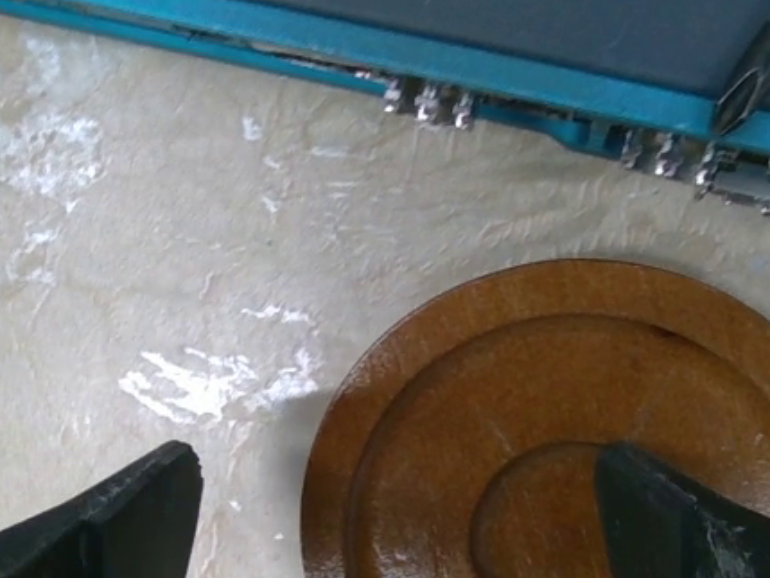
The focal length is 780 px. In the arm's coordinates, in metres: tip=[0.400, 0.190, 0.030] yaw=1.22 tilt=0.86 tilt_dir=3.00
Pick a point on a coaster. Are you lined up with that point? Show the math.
Coaster: at (568, 356)
Going straight down, the gripper lands at: (407, 450)
Gap right in the image ≈ 0.031 m
Gap up in the image ≈ 0.019 m
Image right, in the arm's axes = (cos(yaw), sin(yaw)) = (cos(1.22), sin(1.22)) = (0.344, 0.939)
Image up, in the arm's axes = (-sin(yaw), cos(yaw)) = (-0.939, 0.344)
Move = gap right × image right + gap up × image up = 0.031 × (0.344, 0.939) + 0.019 × (-0.939, 0.344) = (-0.007, 0.036) m
Goal = tip + move = (0.400, 0.190) + (-0.007, 0.036) = (0.393, 0.226) m
Distance to move = √((-0.007)² + 0.036²) = 0.037 m
Lined up (within 0.02 m)? 0.037 ≥ 0.02, so no
